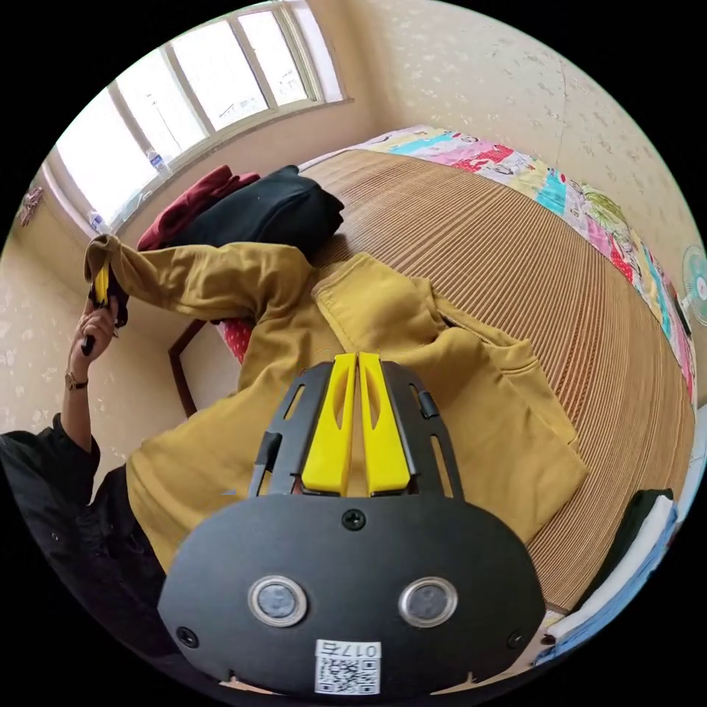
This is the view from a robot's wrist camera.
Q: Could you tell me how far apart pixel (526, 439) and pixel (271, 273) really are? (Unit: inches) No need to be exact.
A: About 15 in.
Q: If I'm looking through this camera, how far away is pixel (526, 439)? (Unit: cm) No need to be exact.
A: About 18 cm.
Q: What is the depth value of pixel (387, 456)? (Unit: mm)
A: About 67 mm.
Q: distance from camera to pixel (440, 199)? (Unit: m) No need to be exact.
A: About 0.38 m.
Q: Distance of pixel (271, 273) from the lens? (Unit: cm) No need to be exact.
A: About 25 cm.
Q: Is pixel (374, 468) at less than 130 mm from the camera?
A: Yes.
